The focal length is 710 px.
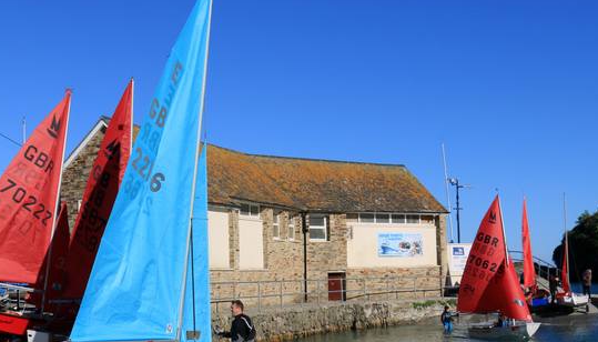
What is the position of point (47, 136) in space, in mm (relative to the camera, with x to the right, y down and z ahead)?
(-5397, -755, 14954)

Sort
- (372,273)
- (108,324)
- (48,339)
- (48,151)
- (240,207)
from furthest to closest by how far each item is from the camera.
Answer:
1. (372,273)
2. (240,207)
3. (48,151)
4. (48,339)
5. (108,324)

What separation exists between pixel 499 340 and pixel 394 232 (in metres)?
11.6

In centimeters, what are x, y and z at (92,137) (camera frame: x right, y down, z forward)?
(-764, -126, 2593)

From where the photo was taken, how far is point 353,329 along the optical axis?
3153 cm

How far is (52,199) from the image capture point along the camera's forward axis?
14414 mm

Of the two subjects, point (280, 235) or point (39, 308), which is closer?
point (39, 308)

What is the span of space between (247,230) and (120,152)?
16568 millimetres

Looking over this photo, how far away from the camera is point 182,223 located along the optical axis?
9795mm

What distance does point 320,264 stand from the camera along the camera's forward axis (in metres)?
35.0

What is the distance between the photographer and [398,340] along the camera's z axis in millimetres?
27711

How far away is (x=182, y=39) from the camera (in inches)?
397

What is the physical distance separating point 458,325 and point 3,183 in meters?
22.2

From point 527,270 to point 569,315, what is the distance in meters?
3.88

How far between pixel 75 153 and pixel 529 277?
74.7 feet

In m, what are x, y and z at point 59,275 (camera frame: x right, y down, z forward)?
(-4.98, 2.18, 14.41)

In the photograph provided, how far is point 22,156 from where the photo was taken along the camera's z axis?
582 inches

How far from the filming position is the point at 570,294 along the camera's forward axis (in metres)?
36.2

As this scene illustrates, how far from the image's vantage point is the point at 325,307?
30.1 meters

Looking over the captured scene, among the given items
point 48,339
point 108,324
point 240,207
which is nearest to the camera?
point 108,324

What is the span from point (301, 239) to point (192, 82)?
82.3ft

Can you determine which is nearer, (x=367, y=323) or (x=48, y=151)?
(x=48, y=151)
